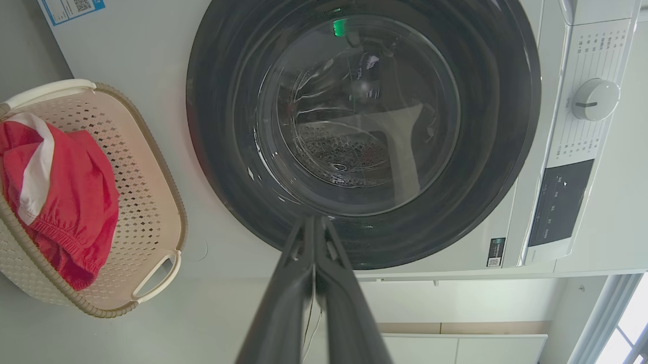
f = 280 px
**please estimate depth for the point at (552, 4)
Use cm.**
33.0 cm

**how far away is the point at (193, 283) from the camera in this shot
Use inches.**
28.1 in

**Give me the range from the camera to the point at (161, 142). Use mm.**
463 mm

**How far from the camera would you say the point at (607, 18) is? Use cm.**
31.2 cm

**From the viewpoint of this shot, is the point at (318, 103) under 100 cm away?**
Yes

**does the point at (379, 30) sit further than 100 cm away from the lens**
No

